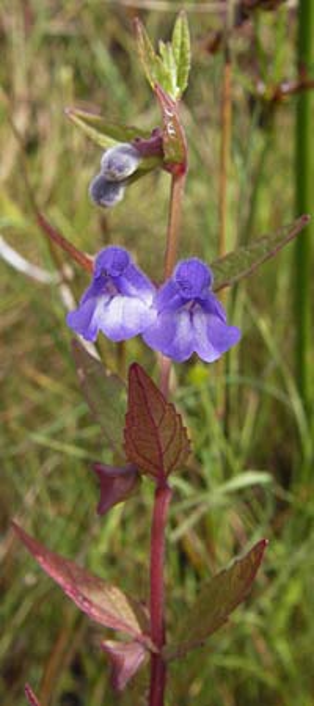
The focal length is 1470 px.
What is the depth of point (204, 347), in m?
0.166
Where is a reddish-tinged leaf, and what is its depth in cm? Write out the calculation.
Location: (90, 592)
Endpoints: (13, 526), (148, 637)
Apparent size = √((148 - 13)² + (637 - 526)²) = 175 px
True size ≈ 2.2 cm
Depth = focal length × true size / apparent size = 1470 × 2.2 / 175 = 18.5 cm
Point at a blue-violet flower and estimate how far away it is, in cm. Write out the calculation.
Location: (190, 316)
Endpoints: (182, 261), (203, 360)
Apparent size = √((203 - 182)² + (360 - 261)²) = 101 px
True size ≈ 1.1 cm
Depth = focal length × true size / apparent size = 1470 × 1.1 / 101 = 16.0 cm
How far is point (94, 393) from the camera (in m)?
0.186
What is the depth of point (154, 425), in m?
0.169
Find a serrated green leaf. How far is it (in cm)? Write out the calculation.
Location: (217, 603)
Endpoints: (168, 659), (266, 542)
Apparent size = √((266 - 168)² + (659 - 542)²) = 153 px
True size ≈ 1.9 cm
Depth = focal length × true size / apparent size = 1470 × 1.9 / 153 = 18.3 cm
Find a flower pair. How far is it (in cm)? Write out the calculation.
Location: (154, 308)
Endpoints: (87, 291), (239, 331)
Apparent size = √((239 - 87)² + (331 - 291)²) = 157 px
True size ≈ 1.8 cm
Depth = focal length × true size / apparent size = 1470 × 1.8 / 157 = 16.9 cm
